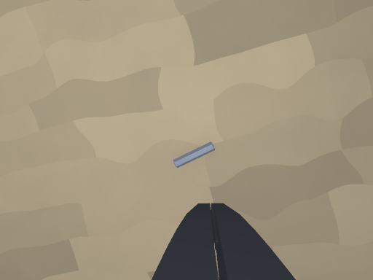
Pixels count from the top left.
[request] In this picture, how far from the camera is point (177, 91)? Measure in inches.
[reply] 6.9 inches
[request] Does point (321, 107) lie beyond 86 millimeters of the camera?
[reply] Yes
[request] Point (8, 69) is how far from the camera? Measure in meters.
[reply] 0.188 meters
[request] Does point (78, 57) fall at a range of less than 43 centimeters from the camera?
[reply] Yes
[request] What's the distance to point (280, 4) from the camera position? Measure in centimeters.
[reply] 16.0 centimeters
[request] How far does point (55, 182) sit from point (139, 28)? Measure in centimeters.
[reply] 15.1 centimeters
